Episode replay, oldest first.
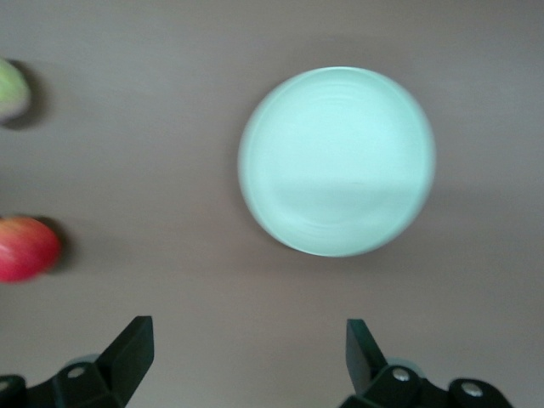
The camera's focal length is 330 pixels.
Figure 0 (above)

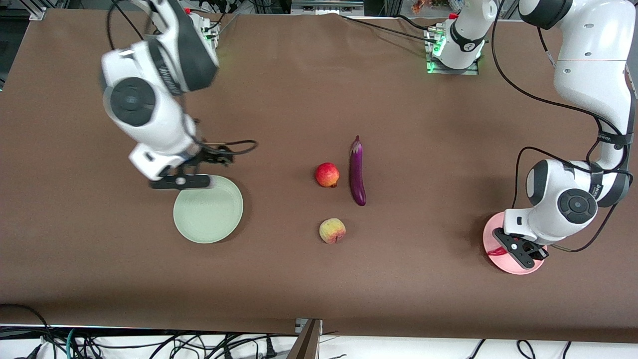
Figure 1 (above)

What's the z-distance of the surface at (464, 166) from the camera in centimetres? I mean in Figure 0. 41.4 cm
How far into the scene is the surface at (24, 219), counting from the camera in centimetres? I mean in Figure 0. 40.0 cm
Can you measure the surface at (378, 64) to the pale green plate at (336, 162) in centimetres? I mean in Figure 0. 12.7 cm
